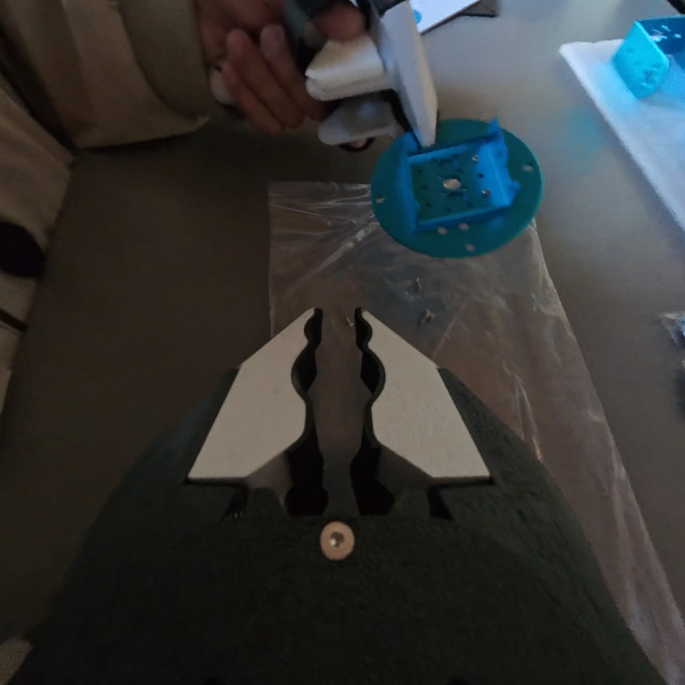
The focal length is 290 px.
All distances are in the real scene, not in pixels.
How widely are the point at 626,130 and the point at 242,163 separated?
1.006 feet

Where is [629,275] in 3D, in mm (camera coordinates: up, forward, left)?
(43, 187, -186)

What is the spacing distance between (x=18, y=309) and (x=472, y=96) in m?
0.375

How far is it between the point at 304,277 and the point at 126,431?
0.133 metres

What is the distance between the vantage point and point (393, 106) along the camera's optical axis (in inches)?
6.60

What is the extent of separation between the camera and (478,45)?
27.9 centimetres

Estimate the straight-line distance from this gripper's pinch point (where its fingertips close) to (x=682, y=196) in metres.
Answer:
0.264

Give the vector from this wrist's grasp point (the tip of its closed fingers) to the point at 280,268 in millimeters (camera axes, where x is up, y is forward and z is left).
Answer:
(34, 39, 40)

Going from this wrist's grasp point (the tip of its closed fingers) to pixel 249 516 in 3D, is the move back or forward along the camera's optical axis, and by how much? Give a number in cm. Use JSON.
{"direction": "back", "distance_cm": 9.8}

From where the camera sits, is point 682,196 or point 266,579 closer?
point 266,579

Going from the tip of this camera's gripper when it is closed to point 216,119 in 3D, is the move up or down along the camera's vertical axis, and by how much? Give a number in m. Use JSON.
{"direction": "up", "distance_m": 0.175}

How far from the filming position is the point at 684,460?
14.8 cm

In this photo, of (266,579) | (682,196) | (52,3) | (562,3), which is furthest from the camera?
(562,3)

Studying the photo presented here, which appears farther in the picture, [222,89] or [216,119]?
[216,119]

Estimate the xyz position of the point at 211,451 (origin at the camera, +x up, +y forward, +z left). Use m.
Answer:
(-0.026, 0.069, 0.031)

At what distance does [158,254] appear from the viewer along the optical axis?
19.6 cm

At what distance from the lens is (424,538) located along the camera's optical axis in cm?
5.0

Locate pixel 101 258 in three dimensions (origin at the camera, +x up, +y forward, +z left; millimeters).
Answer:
(57, 195, 164)

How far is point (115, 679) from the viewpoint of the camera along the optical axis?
0.037 meters

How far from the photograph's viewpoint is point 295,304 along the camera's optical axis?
0.595 feet

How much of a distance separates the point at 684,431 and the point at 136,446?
0.953 feet

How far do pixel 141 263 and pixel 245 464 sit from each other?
0.618 feet

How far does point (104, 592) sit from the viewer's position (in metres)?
0.047

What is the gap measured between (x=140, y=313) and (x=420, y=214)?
17.5cm

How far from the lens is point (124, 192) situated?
0.216 m

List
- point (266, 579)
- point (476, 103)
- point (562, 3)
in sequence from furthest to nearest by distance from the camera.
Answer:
1. point (562, 3)
2. point (476, 103)
3. point (266, 579)

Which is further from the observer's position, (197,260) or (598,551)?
(197,260)
